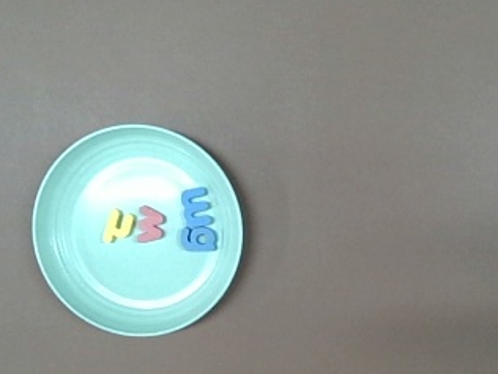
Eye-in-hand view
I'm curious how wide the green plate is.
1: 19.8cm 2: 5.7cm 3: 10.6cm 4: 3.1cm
1

